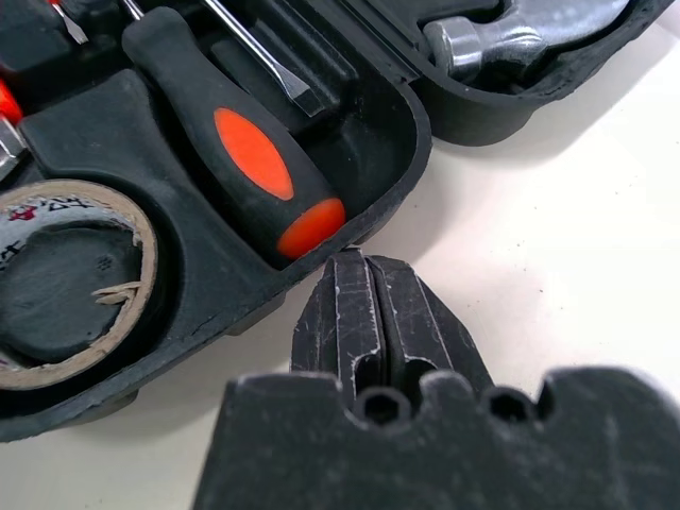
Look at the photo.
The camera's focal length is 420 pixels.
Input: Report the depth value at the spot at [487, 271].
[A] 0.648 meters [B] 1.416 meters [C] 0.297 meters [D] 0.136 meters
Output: D
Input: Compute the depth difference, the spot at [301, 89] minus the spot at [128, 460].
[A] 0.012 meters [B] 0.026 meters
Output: B
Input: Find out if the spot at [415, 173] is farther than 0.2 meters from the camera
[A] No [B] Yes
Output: A
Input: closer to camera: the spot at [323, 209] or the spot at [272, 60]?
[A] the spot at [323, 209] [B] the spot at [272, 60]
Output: A
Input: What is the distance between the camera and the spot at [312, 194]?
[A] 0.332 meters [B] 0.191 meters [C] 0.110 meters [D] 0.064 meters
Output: C
